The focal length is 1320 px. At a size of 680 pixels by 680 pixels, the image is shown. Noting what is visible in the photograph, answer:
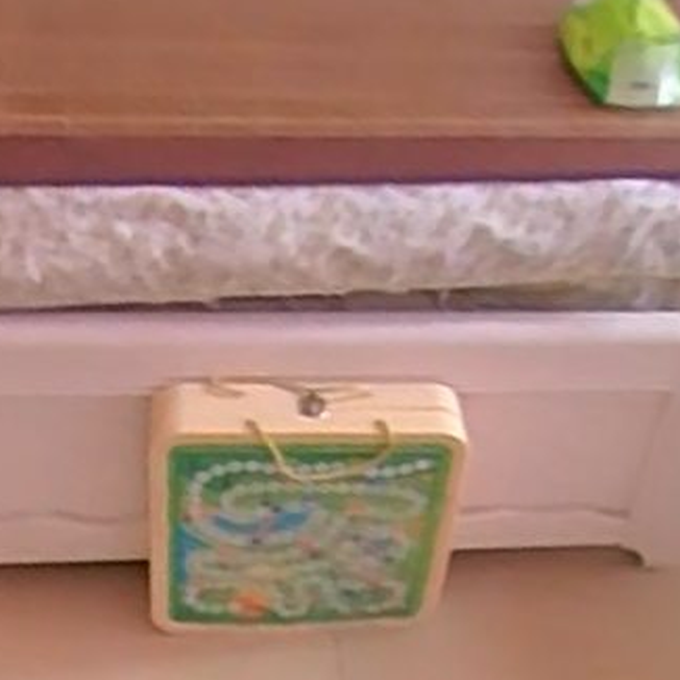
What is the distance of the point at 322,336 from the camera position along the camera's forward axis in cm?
133.7

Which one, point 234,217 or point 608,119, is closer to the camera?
point 234,217

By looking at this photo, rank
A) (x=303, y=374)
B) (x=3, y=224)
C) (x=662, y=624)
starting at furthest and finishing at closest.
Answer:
(x=662, y=624) > (x=303, y=374) > (x=3, y=224)

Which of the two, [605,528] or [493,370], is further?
[605,528]

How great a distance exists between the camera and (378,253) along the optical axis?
1.295m

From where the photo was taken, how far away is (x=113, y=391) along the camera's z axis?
1.324 meters

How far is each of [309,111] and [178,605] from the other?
1.766 feet

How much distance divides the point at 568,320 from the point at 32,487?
587 millimetres

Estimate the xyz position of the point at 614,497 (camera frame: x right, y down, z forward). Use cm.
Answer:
(31.9, 18.3, 151.8)

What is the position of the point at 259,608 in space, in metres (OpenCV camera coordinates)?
(-0.087, 0.290, 1.425)

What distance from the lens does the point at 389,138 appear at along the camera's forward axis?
4.467ft

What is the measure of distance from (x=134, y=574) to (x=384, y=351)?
15.10 inches

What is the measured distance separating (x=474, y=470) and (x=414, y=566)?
13.6 cm

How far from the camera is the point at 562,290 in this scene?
1.360 m

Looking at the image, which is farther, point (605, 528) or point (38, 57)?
point (605, 528)

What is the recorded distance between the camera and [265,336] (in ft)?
4.380

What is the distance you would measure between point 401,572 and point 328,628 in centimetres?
11.1

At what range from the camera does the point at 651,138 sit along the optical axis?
1.412m

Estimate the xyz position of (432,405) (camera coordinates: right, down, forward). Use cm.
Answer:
(9.5, 6.7, 134.5)

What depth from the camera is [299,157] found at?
4.428 feet

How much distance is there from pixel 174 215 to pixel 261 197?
8.5 centimetres

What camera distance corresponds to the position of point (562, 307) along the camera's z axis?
1379mm

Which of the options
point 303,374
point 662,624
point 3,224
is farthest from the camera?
point 662,624
